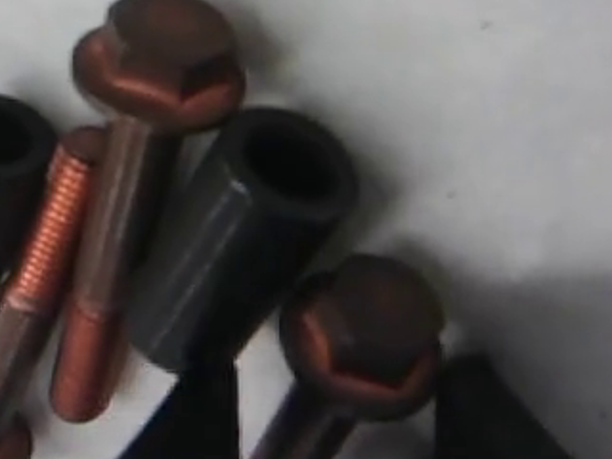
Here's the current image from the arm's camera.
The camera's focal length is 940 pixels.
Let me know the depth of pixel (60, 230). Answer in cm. 12.9 centimetres.
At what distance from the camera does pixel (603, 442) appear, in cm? 11.3 centimetres.
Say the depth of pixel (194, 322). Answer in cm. 11.6 centimetres.
